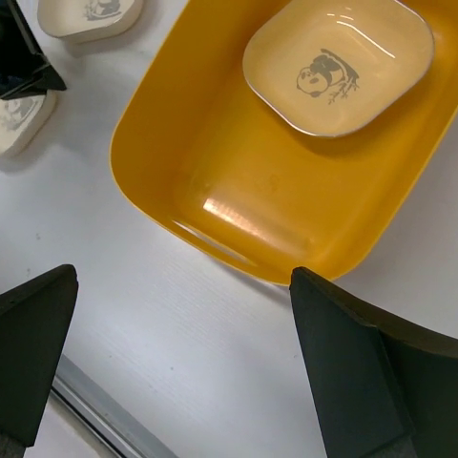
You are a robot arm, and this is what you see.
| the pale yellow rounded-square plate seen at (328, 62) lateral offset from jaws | right by 0.133 m |
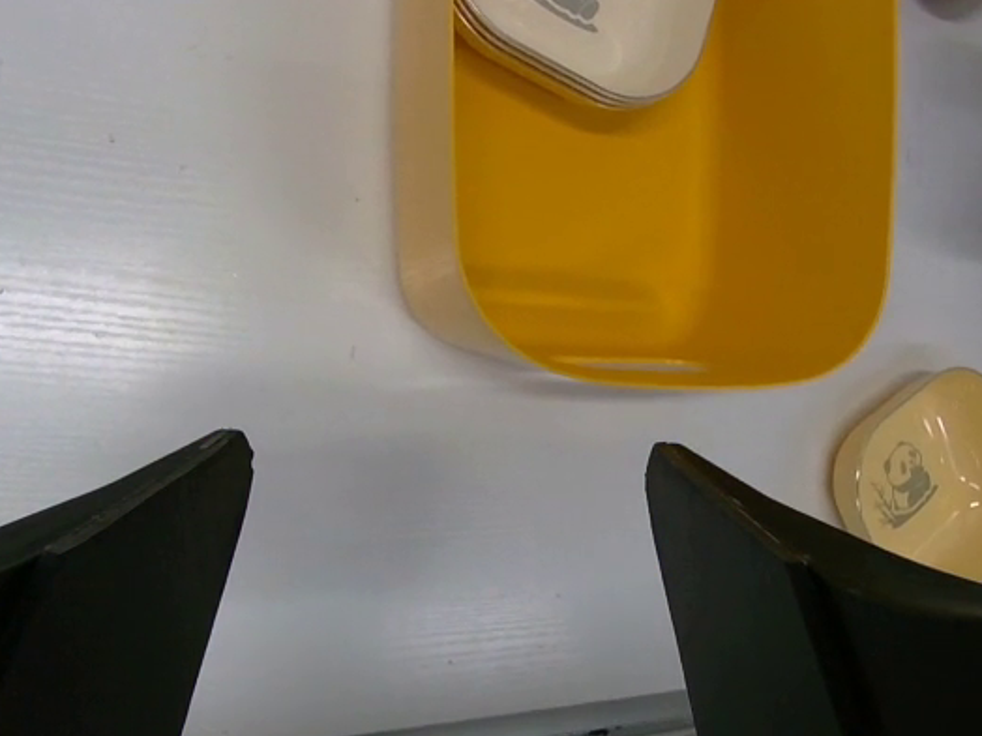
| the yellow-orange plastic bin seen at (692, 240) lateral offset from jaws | right by 0.128 m |
